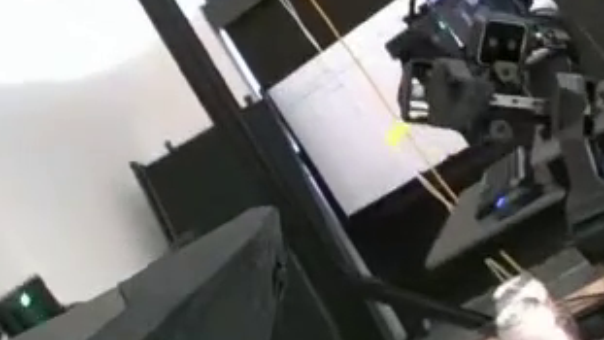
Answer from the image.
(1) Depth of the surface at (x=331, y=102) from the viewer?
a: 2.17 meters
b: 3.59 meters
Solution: b
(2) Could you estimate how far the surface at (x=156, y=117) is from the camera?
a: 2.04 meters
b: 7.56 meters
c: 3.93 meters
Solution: c
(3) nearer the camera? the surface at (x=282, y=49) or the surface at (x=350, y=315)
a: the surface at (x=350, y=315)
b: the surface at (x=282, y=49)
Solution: a
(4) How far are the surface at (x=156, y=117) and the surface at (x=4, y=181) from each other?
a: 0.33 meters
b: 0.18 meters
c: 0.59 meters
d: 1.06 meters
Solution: d
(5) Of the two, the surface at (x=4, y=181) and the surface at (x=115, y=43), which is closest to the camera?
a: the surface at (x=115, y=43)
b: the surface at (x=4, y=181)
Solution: b
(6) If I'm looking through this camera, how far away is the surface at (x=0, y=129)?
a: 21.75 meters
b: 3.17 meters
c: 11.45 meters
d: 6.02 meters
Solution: b
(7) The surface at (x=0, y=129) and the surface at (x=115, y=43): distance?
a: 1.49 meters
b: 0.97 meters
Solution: b
